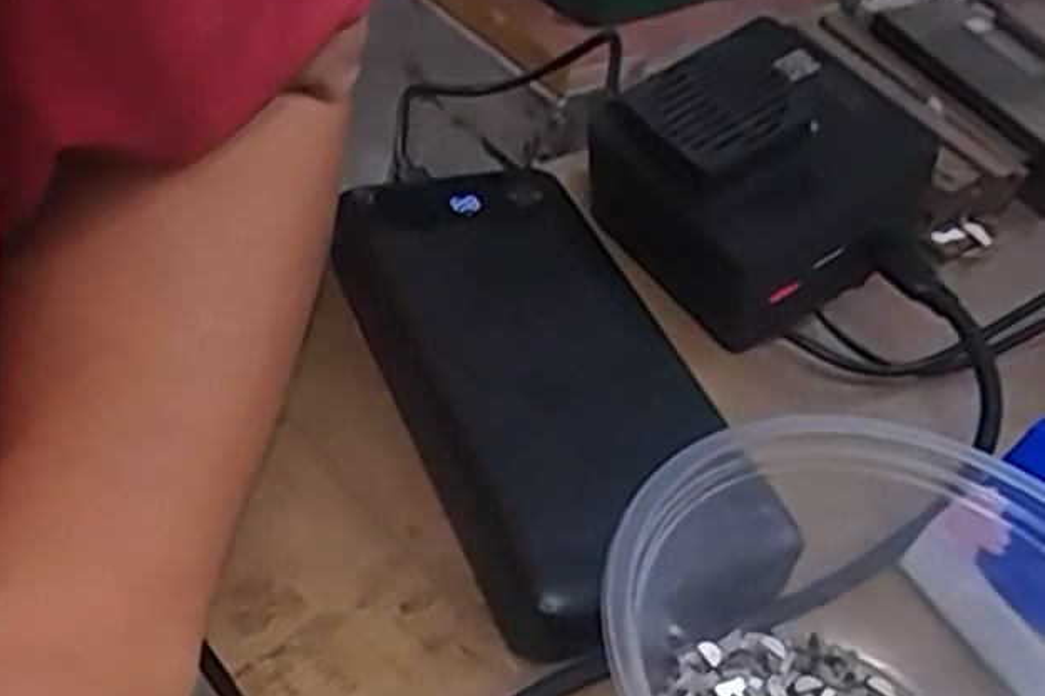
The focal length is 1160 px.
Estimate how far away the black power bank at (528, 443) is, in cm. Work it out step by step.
Endpoints: (371, 185), (585, 651)
Real size ~ 13.7 cm
Size in the image = sqrt((585 - 371)**2 + (651 - 185)**2) = 513 px
Distance from the camera = focal length * real size / size in the image = 1160 * 13.7 / 513 = 31.0 cm
